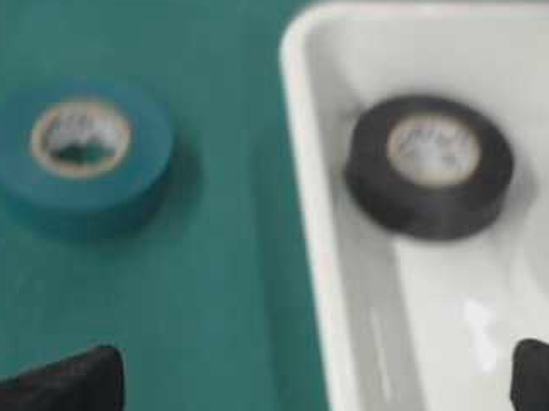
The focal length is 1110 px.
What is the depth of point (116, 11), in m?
0.49
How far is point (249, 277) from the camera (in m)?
0.42
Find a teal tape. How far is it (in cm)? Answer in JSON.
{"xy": [80, 150], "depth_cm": 44.3}
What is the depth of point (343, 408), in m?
0.34
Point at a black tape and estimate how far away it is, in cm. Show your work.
Position in the image: (456, 208)
Edge pixels: (352, 148), (507, 186)
Apparent span = sqrt((507 - 352)^2 + (186 - 148)^2) = 160 px
Physical span ≈ 6.3 cm
Distance from the camera = focal length * physical span / apparent span = 1110 * 6.3 / 160 = 43.7 cm
